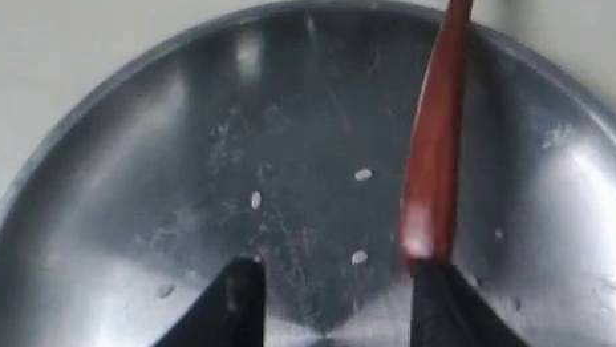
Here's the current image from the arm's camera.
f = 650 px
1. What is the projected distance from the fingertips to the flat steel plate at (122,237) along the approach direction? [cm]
The forward offset of the flat steel plate at (122,237) from the gripper's fingertips along the approach axis is 6.7 centimetres.
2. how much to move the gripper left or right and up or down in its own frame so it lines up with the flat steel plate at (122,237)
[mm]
To line the gripper up with the flat steel plate at (122,237) in its own frame, it should move 63 millimetres to the left and 23 millimetres down.
